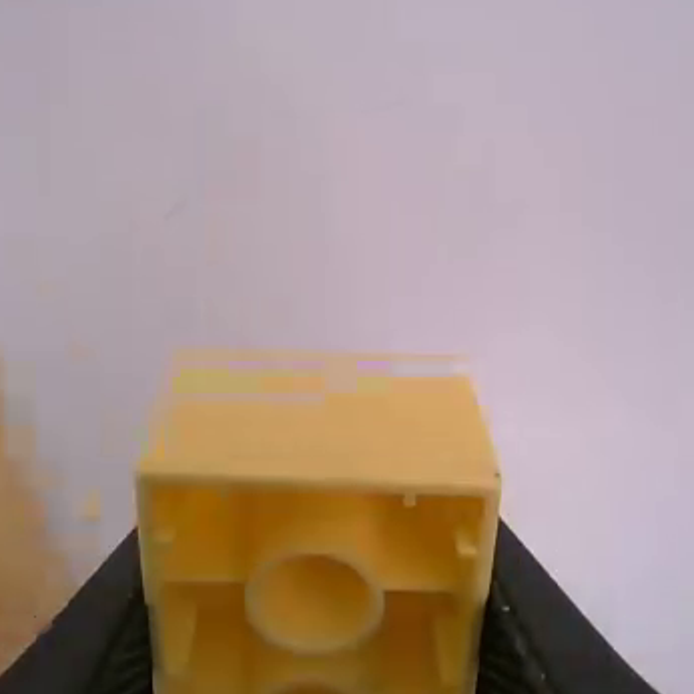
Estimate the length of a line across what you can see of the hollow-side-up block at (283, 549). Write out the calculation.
True size: about 3.3 cm
Endpoints: (143, 549), (492, 549)
Apparent size = 492 - 143 = 349 px
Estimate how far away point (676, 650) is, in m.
0.27
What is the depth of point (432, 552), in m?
0.07
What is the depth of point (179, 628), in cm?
7.5
